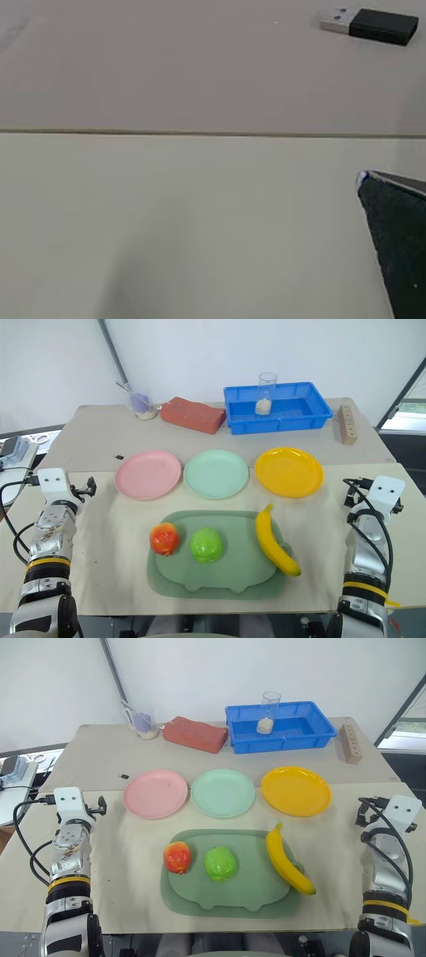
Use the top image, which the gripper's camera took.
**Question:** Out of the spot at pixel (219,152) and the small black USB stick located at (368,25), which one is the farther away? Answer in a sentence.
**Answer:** The farther one is the small black USB stick located at (368,25).

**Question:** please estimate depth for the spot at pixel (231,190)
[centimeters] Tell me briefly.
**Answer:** About 18.8 cm from the camera.

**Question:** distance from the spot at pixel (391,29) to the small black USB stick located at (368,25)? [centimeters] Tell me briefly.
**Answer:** Looks like 0.9 cm.

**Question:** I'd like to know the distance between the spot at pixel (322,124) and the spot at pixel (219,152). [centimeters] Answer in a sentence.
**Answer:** That's roughly 3.7 cm.

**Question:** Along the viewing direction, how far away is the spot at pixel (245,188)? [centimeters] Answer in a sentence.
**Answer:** It's 18.8 cm away.

